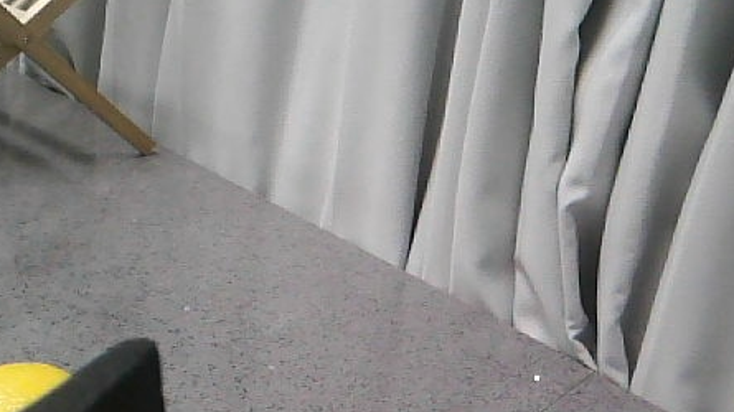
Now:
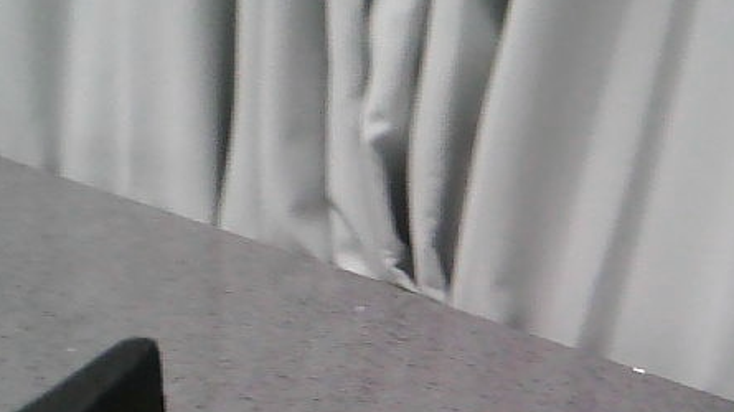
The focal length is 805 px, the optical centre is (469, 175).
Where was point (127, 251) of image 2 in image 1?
[324, 283]
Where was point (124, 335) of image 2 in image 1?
[318, 366]
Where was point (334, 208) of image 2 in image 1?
[520, 269]
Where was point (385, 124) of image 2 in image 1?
[583, 191]
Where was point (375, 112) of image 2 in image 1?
[575, 178]
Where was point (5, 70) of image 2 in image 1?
[236, 102]
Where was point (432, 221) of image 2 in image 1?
[621, 298]
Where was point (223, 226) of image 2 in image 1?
[412, 271]
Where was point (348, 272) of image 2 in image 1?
[528, 337]
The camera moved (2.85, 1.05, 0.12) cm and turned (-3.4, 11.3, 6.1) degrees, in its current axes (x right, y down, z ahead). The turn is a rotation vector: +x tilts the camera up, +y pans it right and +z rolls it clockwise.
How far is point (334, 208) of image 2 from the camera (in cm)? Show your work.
Match in image 1: (520, 269)
Lens distortion: small
With the camera's turn undone = (520, 269) rotated by (3.4, -11.3, -6.1) degrees = (368, 224)
Parallax in x = 368 − 334 = 34 px
Pixels from centre = 368 − 469 = -101 px
Depth = (focal length × move right − pixels from centre × move ahead) ÷ parallax = (805 × 2.85 − (-101) × 0.12) ÷ 34 = (2294.25 − (-12.12)) ÷ 34 = 2306.37 ÷ 34 = 67.8 cm
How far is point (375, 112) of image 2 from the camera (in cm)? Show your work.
Match in image 1: (575, 178)
Lens distortion: small
With the camera's turn undone = (575, 178) rotated by (3.4, -11.3, -6.1) degrees = (413, 127)
Parallax in x = 413 − 375 = 38 px
Pixels from centre = 413 − 469 = -56 px
Depth = (focal length × move right − pixels from centre × move ahead) ÷ parallax = (805 × 2.85 − (-56) × 0.12) ÷ 38 = (2294.25 − (-6.72)) ÷ 38 = 2300.97 ÷ 38 = 60.6 cm
